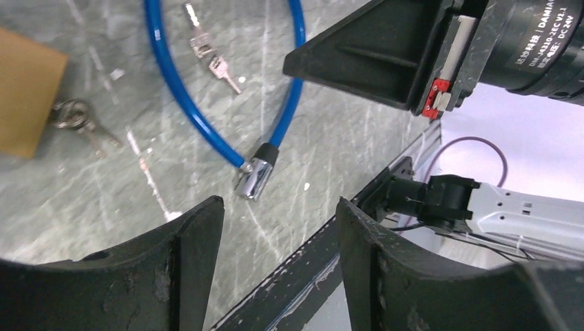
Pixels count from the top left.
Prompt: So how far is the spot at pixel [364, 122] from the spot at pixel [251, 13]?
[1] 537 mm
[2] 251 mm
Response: [2]

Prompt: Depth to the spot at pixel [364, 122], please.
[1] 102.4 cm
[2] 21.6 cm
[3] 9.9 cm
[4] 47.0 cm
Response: [4]

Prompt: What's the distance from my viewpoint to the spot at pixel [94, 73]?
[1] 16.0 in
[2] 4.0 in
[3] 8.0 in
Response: [3]

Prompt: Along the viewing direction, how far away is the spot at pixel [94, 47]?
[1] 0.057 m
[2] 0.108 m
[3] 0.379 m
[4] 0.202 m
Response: [4]

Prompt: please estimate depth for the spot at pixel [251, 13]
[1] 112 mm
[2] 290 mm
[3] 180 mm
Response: [2]

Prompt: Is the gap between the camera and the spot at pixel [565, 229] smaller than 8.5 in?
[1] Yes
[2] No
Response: [2]

